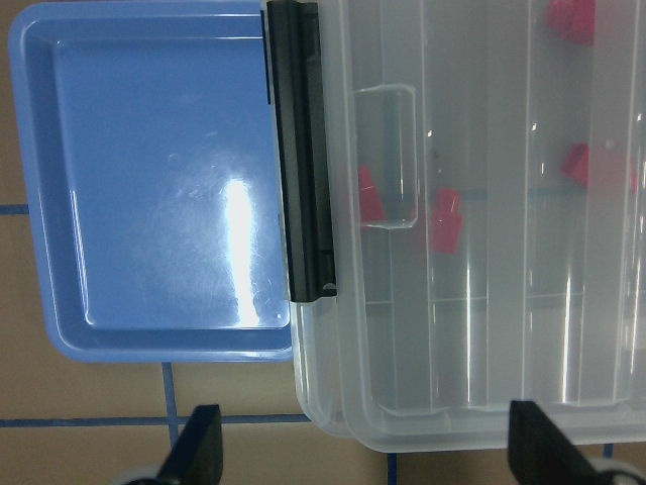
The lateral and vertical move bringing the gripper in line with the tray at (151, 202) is 18.4 centimeters to the left and 6.4 centimeters up.
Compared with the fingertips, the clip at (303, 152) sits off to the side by 2.6 centimeters to the left.
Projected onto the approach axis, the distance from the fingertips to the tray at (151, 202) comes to 30.2 centimeters.
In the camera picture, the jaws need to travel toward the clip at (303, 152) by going up.
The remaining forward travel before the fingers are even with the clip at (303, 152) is 12.3 centimeters.
